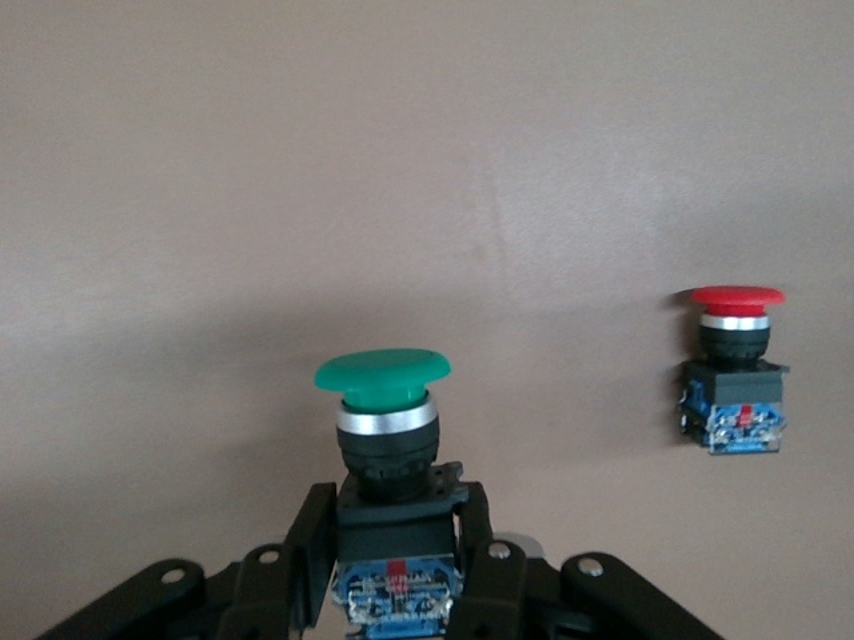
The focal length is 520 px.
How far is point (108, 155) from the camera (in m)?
0.25
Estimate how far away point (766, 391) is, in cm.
23.5
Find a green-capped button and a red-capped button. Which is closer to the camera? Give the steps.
Green-capped button: pixel (383, 380), depth: about 13.6 cm
Red-capped button: pixel (725, 300), depth: about 23.0 cm
Comparison: 13.6 < 23.0
Answer: green-capped button
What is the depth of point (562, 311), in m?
0.26
